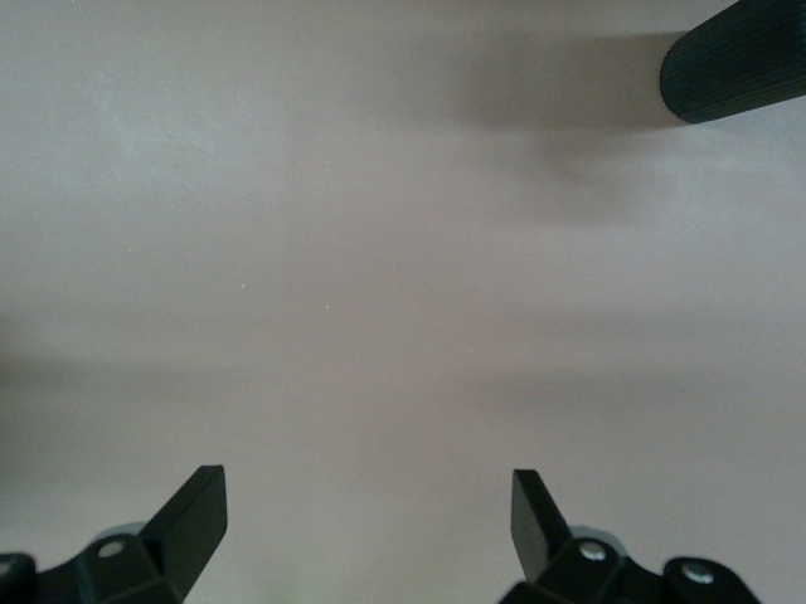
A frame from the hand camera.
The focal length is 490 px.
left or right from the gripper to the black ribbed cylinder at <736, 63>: right
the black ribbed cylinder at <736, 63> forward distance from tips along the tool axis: 258 millimeters
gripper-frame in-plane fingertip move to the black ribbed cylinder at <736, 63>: right: 284 millimeters; up: 229 millimeters
